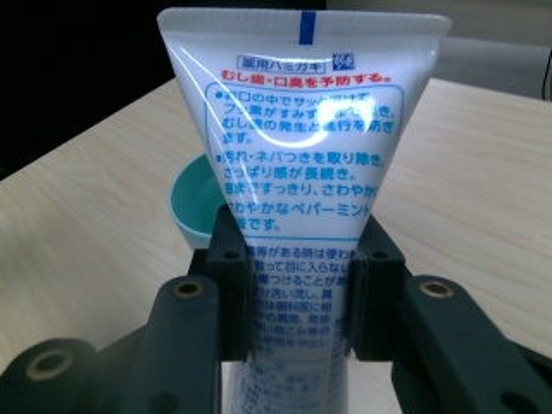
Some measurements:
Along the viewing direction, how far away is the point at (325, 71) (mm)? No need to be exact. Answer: 78
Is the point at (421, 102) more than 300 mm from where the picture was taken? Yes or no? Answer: yes
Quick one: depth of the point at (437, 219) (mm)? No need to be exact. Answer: 308
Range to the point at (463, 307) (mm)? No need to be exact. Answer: 68
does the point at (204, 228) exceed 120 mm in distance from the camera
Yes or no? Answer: yes
